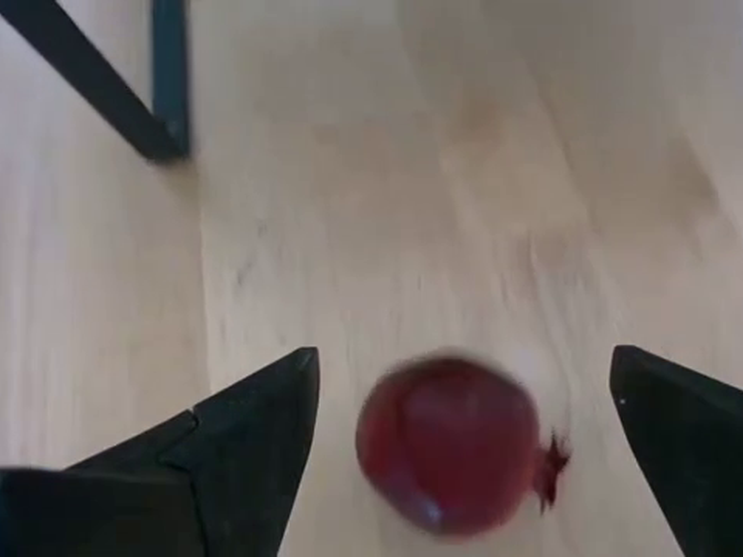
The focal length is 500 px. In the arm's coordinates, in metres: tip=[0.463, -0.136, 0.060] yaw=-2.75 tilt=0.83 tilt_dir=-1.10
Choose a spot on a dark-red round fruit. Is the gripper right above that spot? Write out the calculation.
Dark-red round fruit: at (449, 446)
Spot straight below the gripper: (464, 382)
Error right in the image ≈ -0.004 m
Error up in the image ≈ -0.015 m
Image right, in the arm's axes = (cos(yaw), sin(yaw)) = (cos(-2.75), sin(-2.75)) = (-0.924, -0.382)
Image up, in the arm's axes = (-sin(yaw), cos(yaw)) = (0.382, -0.924)
Move = error right × image right + error up × image up = -0.004 × (-0.924, -0.382) + (-0.015) × (0.382, -0.924) = (-0.002, 0.015) m
Target = tip + move = (0.463, -0.136) + (-0.002, 0.015) = (0.461, -0.121) m
Length of the move = √((-0.002)² + 0.015²) = 0.015 m
Lined up (within 0.02 m)? 0.015 < 0.02, so yes
